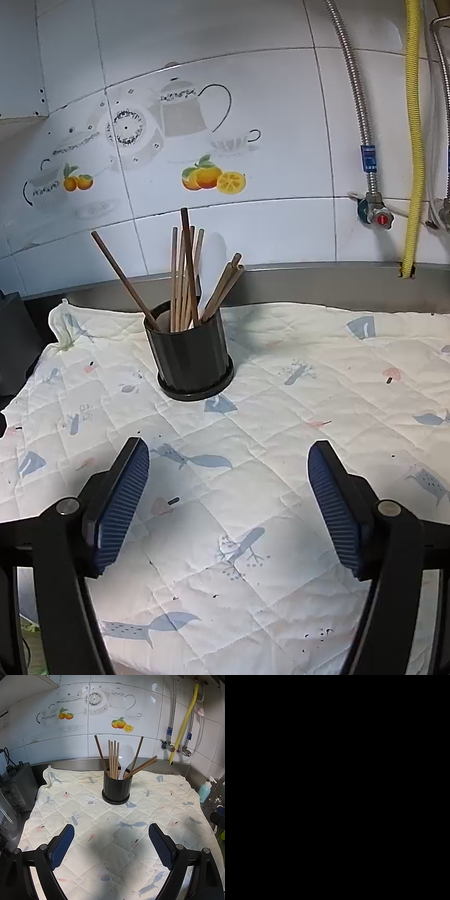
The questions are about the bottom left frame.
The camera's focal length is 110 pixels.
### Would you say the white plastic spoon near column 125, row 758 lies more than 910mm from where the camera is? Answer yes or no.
No

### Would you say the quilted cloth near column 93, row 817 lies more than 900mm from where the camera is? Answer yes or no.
No

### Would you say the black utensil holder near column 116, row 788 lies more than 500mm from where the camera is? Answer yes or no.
No

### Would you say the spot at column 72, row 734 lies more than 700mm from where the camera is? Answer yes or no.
No

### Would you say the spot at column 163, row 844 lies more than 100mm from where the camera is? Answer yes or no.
No

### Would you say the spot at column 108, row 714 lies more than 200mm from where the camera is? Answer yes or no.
Yes

